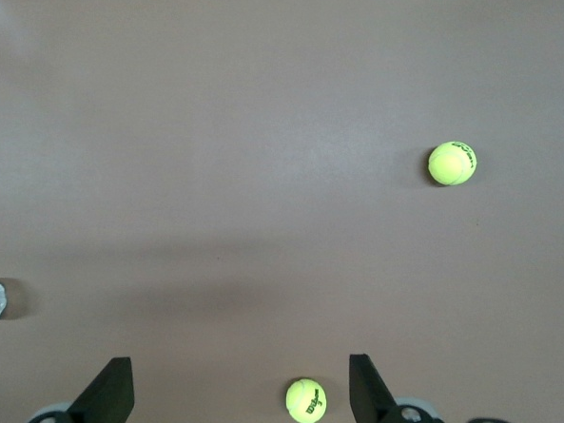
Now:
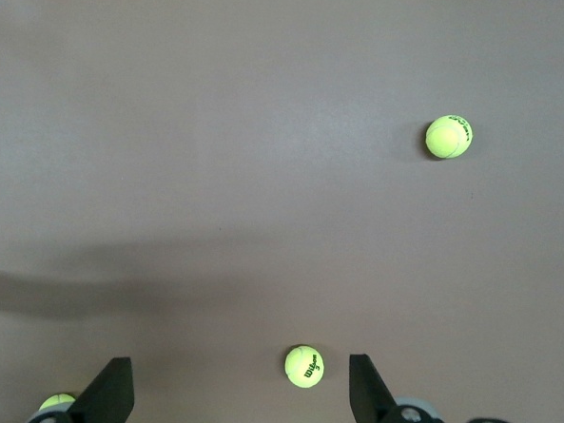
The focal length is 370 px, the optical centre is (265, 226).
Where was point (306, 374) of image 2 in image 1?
[308, 411]
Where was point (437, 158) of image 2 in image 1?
[440, 185]
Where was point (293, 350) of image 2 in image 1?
[294, 383]
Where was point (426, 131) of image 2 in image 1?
[429, 158]
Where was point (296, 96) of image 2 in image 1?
[295, 123]
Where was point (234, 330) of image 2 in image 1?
[233, 362]
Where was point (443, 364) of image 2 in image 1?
[451, 398]
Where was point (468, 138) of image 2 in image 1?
[472, 165]
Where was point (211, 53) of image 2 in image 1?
[209, 80]
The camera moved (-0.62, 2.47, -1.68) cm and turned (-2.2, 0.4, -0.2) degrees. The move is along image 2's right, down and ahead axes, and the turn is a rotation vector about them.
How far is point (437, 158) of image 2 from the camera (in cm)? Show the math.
Match in image 1: (440, 185)
Lens distortion: small
Without the rotation = (440, 185) rotated by (2.2, -0.4, 0.2) degrees = (438, 171)
Parallax in y = 171 - 158 = 13 px
Pixels from centre = 171 - 226 = -55 px
Depth = (focal length × move down - pixels from centre × move ahead) / parallax = (370 × 2.47 - (-55) × (-1.68)) / 13 = (913.9 - 92.4) / 13 = 821.5 / 13 = 63.2 cm
